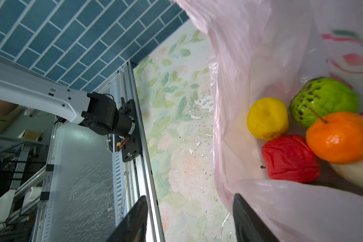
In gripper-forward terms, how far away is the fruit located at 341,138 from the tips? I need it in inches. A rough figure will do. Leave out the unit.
3
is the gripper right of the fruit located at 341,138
no
